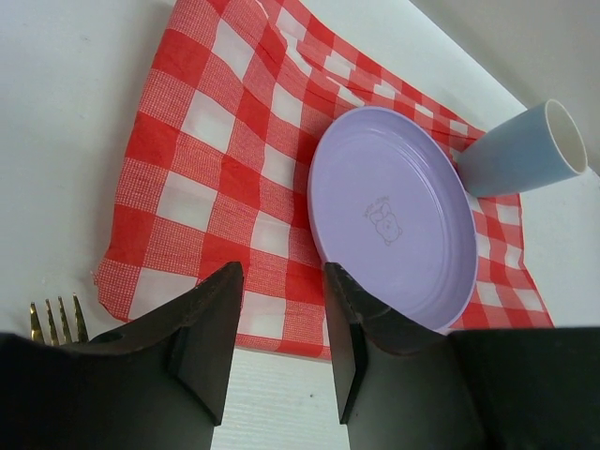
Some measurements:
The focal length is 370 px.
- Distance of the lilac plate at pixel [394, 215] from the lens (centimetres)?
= 33.4
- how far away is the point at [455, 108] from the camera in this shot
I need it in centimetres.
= 46.2
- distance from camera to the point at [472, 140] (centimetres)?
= 44.9
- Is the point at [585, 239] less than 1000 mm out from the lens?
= Yep.
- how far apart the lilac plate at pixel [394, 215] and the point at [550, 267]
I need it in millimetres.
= 319
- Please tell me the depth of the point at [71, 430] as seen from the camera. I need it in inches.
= 1.7
